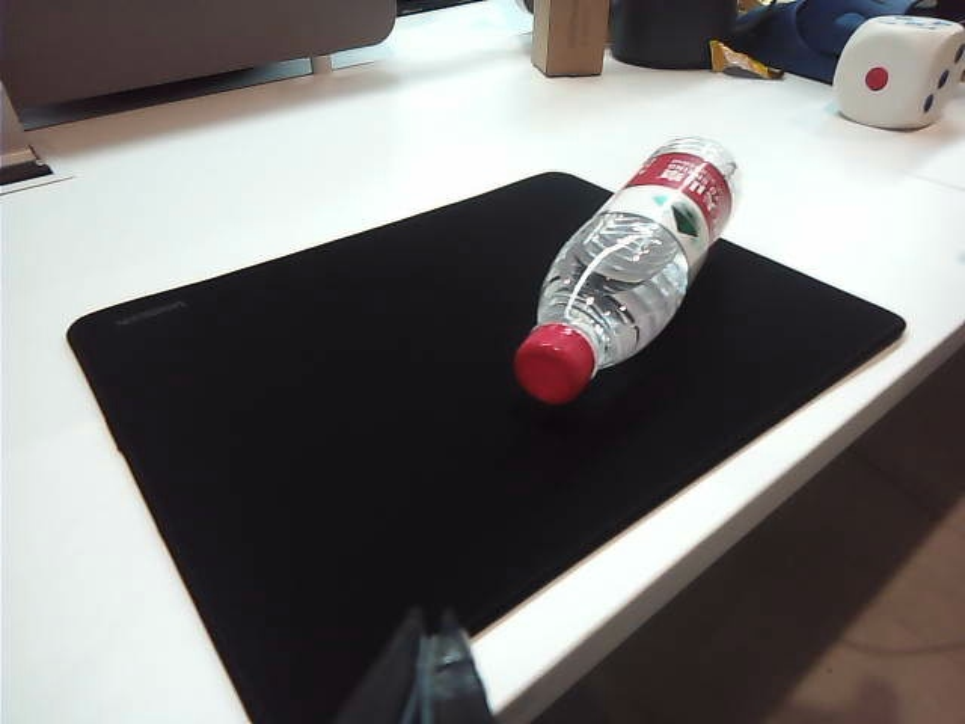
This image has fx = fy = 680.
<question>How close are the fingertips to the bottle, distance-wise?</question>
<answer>23.3 centimetres in a straight line.</answer>
